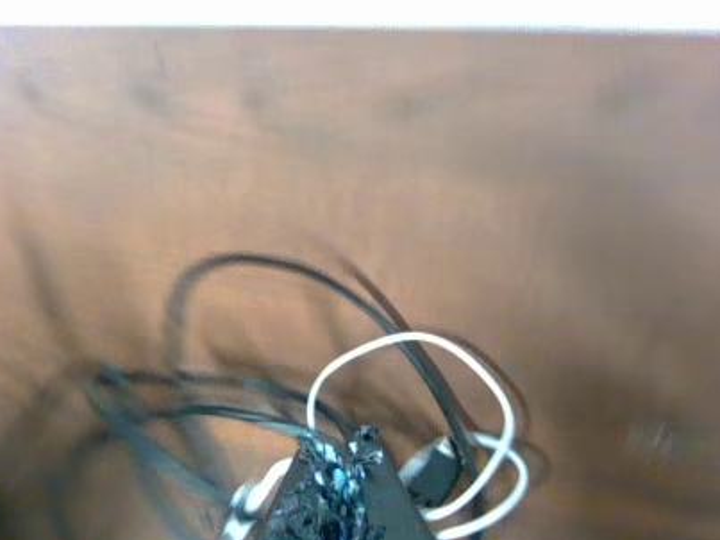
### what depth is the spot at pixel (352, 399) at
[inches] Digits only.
11.3

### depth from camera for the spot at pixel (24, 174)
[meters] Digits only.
0.403

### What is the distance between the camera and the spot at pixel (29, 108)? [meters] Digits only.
0.445

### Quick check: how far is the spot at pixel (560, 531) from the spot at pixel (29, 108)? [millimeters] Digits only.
465

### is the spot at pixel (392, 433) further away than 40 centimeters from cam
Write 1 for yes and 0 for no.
0

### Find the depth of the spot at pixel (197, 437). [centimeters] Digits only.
28.3

